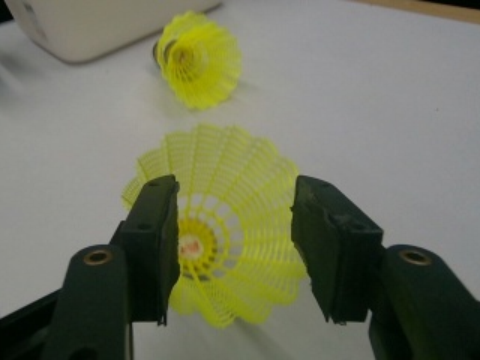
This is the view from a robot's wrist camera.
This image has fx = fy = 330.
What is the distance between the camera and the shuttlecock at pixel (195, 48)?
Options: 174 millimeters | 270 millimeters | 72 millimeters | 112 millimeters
270 millimeters

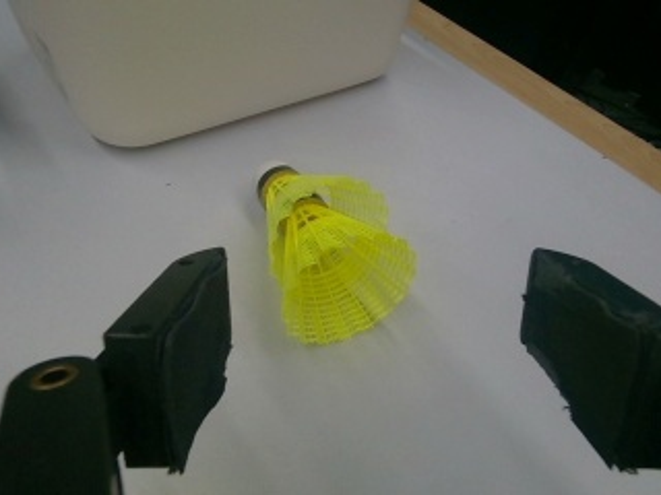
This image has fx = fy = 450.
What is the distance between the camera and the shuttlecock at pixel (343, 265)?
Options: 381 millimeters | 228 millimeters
228 millimeters

